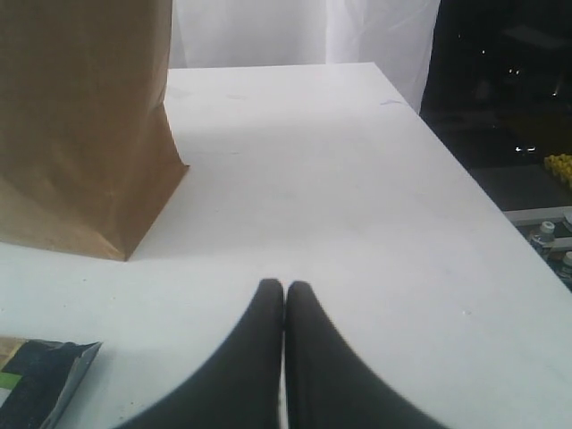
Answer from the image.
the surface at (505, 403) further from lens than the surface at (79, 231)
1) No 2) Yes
1
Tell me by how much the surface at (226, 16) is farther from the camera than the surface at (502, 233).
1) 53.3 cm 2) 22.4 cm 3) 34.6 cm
3
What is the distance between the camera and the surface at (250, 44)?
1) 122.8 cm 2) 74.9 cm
2
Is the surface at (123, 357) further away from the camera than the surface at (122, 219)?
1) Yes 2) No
2
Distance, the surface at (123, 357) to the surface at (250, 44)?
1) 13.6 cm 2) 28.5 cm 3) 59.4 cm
3
